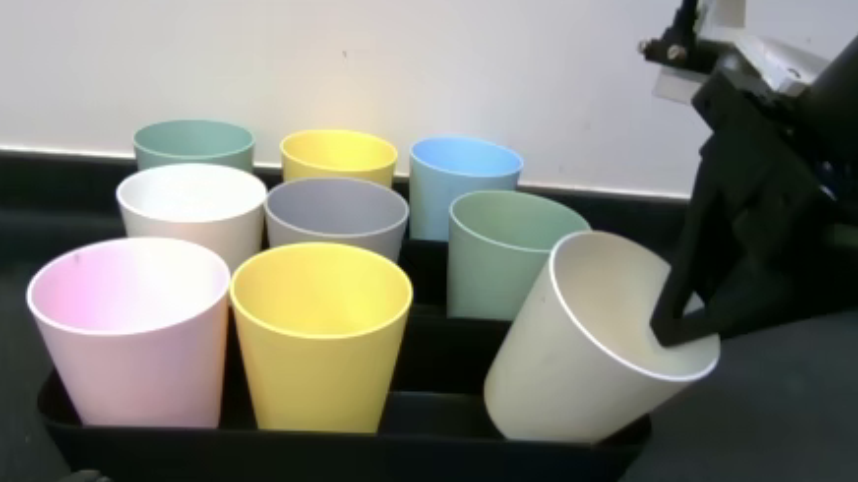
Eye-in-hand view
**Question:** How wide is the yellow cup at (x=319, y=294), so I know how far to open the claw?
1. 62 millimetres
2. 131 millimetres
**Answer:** 1. 62 millimetres

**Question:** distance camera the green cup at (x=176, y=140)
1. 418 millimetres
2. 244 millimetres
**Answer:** 1. 418 millimetres

